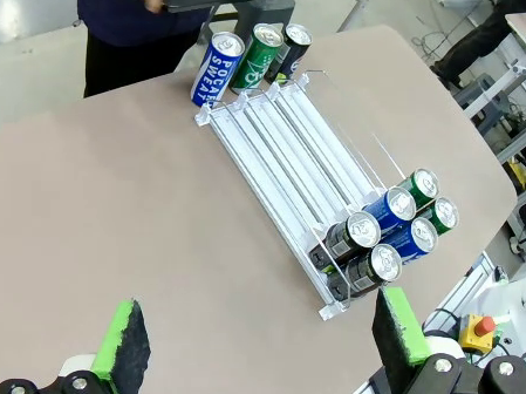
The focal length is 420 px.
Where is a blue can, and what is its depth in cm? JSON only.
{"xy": [224, 52], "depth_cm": 60.3}
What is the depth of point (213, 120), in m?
0.686
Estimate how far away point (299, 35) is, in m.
0.702
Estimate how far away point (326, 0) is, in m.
2.608
